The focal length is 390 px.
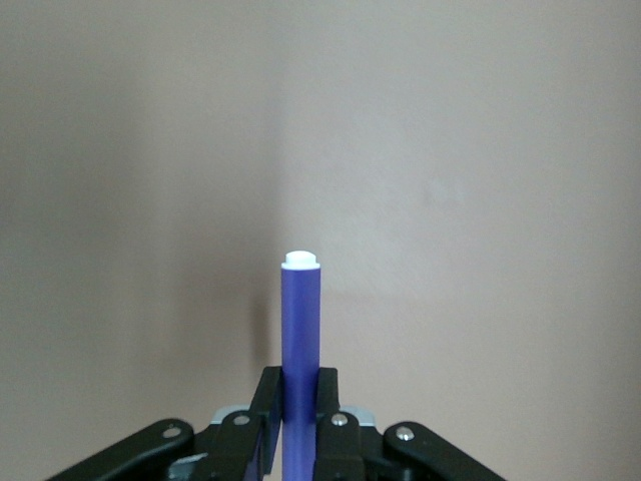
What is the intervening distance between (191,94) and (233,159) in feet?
0.21

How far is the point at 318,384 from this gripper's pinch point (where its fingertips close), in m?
0.02

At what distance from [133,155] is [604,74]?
1.333 feet

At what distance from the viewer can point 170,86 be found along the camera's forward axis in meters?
0.32

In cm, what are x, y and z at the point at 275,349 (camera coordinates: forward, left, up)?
(32.7, 4.0, -8.8)

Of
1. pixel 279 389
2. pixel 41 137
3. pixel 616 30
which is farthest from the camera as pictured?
pixel 616 30

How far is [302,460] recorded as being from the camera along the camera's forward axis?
0.15 meters

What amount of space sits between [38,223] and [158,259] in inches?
3.97

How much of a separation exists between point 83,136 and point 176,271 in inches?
5.22

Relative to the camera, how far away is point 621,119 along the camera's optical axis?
1.102ft

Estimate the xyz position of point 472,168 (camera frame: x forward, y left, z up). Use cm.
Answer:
(33.1, -12.7, 6.5)

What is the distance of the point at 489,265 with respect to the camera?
0.33m

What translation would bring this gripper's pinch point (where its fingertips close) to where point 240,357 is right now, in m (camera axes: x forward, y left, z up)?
(0.161, 0.059, -0.032)

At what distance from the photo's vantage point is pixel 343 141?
0.32 metres

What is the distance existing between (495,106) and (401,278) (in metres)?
0.17

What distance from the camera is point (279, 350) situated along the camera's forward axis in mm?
327

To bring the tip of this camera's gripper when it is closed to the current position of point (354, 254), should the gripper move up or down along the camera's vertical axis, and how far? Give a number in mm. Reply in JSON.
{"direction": "up", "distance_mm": 55}

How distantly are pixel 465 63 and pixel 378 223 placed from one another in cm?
15.5

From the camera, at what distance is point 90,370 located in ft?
1.05

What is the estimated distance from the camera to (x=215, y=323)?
0.32 m

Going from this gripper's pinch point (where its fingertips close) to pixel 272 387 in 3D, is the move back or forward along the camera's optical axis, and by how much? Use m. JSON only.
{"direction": "back", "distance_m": 0.021}

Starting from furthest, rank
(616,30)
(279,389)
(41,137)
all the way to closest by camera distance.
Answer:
(616,30) > (41,137) > (279,389)

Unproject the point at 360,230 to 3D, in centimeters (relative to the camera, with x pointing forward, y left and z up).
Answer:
(32.7, -3.1, 1.2)

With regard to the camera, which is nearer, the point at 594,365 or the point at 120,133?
the point at 120,133

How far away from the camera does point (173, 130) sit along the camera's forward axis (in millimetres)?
317

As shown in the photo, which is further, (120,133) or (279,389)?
(120,133)

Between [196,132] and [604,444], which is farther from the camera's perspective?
[604,444]
